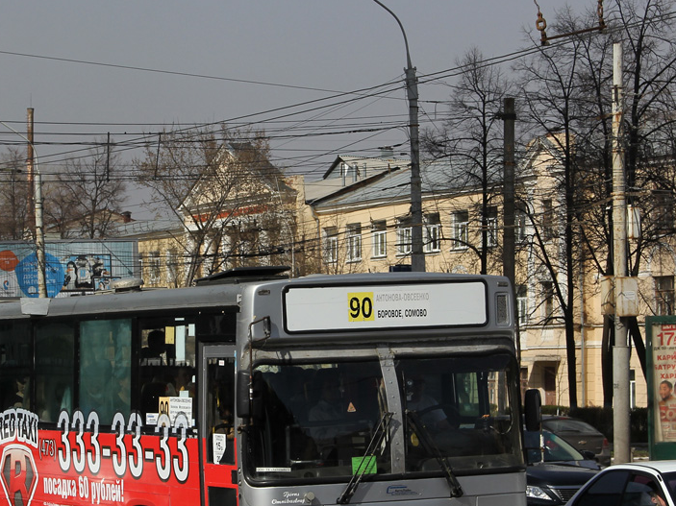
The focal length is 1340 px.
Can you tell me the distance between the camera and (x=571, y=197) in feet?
134

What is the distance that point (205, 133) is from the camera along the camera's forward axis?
51.3 m

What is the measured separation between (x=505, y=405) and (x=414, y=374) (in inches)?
32.1

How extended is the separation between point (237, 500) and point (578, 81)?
105 feet

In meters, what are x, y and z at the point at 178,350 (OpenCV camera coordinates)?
(-1.28, 0.78, 10.66)

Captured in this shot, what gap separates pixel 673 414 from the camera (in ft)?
91.5

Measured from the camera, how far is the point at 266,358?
381 inches

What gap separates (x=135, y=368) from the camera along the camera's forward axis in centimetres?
1122

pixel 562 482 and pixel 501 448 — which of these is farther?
pixel 562 482

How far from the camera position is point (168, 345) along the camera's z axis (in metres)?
10.8

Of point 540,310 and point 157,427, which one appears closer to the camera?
point 157,427

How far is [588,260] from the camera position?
45911 millimetres

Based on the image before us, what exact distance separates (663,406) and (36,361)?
17.9 metres

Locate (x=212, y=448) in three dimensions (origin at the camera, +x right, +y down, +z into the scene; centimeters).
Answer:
(-95, 149, 1010)

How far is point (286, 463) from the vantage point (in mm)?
9544

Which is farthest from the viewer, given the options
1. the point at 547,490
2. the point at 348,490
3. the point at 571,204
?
the point at 571,204

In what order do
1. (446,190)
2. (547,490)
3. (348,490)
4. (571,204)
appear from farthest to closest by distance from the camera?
(446,190) → (571,204) → (547,490) → (348,490)

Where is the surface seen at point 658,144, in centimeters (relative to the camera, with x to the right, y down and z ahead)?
(913, -310, 3908)

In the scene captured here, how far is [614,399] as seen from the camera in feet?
89.7

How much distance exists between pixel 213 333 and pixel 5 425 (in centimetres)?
404

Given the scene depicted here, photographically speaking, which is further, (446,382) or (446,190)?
(446,190)

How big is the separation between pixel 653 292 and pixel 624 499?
4337cm

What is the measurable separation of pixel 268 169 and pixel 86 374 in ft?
137
